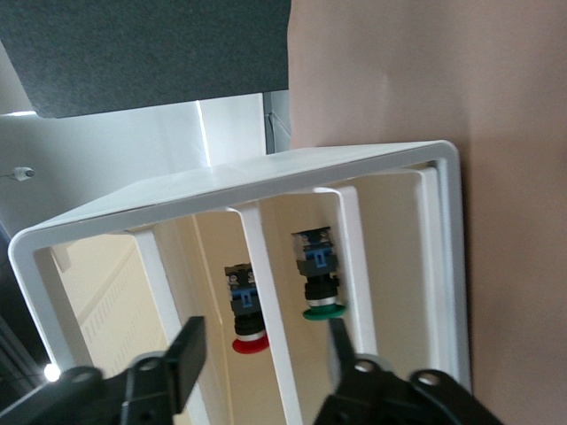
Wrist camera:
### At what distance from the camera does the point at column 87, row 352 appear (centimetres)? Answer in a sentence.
Seen from the camera, the point at column 87, row 352 lies at a depth of 22.7 centimetres.

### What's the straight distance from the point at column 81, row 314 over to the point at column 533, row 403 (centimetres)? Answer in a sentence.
As the crow flies, the point at column 81, row 314 to the point at column 533, row 403 is 31.6 centimetres.

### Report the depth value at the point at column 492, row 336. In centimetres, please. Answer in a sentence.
In camera coordinates, the point at column 492, row 336 has a depth of 25.8 centimetres.

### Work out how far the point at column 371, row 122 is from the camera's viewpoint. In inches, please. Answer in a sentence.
Along the camera's viewing axis, the point at column 371, row 122 is 14.6 inches out.

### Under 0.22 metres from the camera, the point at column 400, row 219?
No.

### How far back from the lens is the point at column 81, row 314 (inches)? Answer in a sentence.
The point at column 81, row 314 lies at roughly 9.3 inches from the camera.

